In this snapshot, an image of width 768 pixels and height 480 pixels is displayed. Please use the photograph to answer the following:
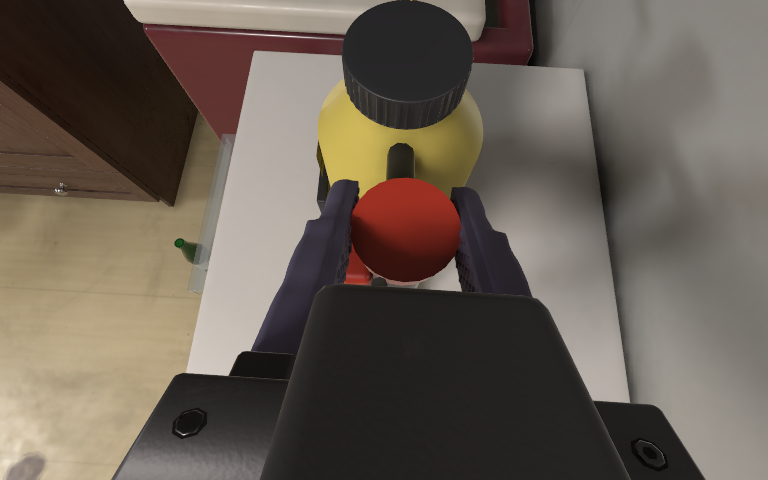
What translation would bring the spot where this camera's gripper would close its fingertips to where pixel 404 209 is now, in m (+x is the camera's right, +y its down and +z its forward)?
(-0.001, 0.006, -0.028)

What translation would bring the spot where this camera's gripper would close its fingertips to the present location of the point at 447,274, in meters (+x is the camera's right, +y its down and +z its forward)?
(0.052, 0.050, 0.197)

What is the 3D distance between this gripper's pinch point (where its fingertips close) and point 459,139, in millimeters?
82

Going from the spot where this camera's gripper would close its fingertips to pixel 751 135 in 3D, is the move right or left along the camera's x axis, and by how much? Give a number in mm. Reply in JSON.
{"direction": "right", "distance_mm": 222}

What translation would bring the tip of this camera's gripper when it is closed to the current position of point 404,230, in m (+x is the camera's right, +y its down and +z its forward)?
(-0.001, 0.014, -0.031)

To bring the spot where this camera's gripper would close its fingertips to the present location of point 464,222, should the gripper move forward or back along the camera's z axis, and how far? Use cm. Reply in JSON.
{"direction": "back", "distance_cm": 3.2}

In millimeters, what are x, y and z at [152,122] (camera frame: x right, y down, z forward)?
(-720, -366, 1186)

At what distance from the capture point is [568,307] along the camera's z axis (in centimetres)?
35.7

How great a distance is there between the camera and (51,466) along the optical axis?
1.073 meters

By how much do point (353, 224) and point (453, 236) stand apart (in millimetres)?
36

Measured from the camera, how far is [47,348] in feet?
3.853

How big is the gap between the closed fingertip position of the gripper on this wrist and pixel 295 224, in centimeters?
23.3

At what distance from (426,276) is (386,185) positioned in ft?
0.122

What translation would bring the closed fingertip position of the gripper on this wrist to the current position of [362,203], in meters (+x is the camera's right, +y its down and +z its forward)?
(-0.017, 0.004, -0.028)

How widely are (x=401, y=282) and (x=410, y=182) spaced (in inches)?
1.49

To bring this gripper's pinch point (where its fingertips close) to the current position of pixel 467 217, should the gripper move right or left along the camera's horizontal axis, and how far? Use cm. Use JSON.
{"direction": "right", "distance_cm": 2.2}

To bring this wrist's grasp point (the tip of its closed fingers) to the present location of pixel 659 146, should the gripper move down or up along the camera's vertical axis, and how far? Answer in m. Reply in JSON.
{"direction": "up", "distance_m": 0.061}

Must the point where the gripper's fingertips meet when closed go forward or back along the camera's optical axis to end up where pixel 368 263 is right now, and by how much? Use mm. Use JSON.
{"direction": "back", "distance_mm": 35}

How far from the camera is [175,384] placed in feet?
0.201

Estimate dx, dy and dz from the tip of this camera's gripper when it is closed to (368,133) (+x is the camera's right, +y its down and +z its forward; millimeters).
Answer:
(-18, -43, 48)
